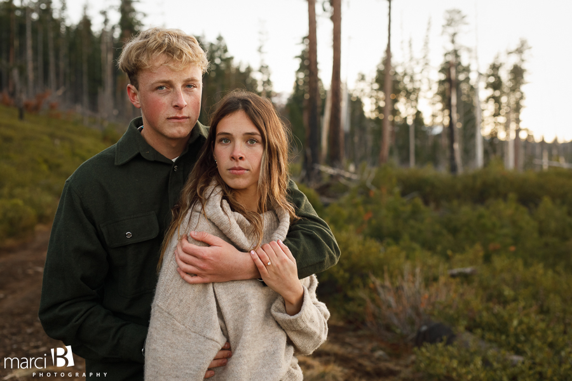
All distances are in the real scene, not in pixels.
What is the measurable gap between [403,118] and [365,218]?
4594 centimetres

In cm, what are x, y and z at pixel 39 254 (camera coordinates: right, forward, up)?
(-501, 812, -131)

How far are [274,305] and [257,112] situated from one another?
89cm

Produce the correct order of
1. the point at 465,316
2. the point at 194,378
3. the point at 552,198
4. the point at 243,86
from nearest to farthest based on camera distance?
the point at 194,378
the point at 243,86
the point at 465,316
the point at 552,198

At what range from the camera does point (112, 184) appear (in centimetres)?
180

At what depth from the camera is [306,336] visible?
1813 mm

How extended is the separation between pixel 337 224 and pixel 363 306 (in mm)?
2769

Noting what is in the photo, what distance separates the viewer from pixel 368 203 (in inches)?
461

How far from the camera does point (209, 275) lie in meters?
1.62

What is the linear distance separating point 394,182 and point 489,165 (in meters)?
5.06

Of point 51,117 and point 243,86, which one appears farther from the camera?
point 51,117

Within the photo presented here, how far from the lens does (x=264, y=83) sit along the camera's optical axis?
50188 mm

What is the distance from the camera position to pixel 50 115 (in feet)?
102

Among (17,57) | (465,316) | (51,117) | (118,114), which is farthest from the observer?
(118,114)

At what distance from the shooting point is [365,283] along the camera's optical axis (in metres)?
6.43

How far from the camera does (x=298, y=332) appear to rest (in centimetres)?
179

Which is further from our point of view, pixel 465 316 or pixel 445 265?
pixel 445 265

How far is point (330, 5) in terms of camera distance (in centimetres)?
1700

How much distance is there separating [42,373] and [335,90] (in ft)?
45.6

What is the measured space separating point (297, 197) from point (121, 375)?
3.91 ft

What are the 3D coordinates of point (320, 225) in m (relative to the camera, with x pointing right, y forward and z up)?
(0.18, 2.08, -0.18)

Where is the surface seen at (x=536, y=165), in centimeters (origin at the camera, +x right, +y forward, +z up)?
(2279, 3634, 228)
